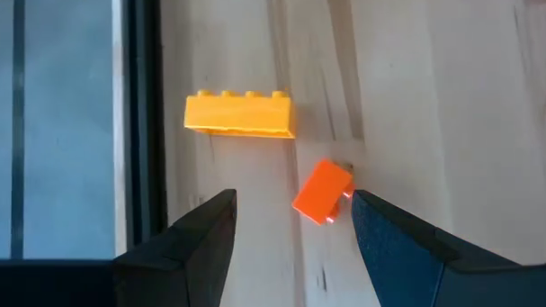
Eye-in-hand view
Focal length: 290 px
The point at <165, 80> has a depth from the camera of 0.219 meters.
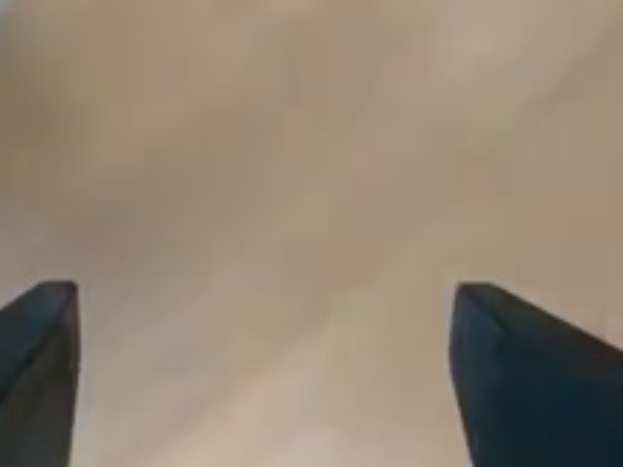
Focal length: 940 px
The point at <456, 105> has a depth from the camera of 0.282 meters.
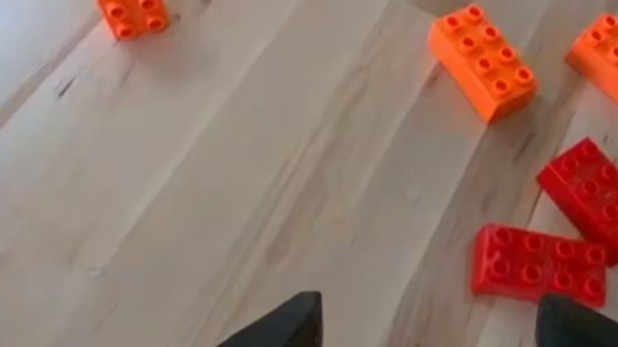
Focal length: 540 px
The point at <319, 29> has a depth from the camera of 0.336 meters.
